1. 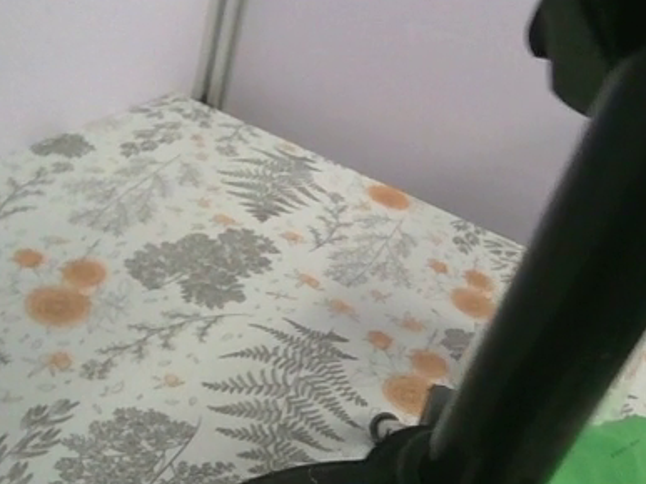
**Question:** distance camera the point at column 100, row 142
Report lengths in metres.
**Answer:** ~0.673 m

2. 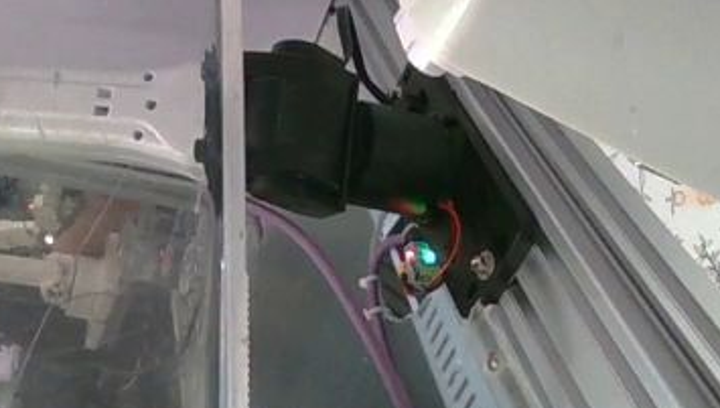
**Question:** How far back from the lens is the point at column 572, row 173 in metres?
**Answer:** ~0.448 m

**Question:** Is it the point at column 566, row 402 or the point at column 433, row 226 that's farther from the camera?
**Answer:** the point at column 433, row 226

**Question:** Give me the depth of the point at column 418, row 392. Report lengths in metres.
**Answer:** ~0.536 m

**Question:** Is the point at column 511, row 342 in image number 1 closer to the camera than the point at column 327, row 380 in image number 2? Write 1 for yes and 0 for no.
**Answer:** 1

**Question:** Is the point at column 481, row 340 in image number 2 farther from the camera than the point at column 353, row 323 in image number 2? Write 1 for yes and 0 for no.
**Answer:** 0

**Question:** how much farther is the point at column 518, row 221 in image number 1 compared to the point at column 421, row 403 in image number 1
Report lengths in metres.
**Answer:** ~0.293 m

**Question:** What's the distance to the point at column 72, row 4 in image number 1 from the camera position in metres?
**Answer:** ~0.613 m

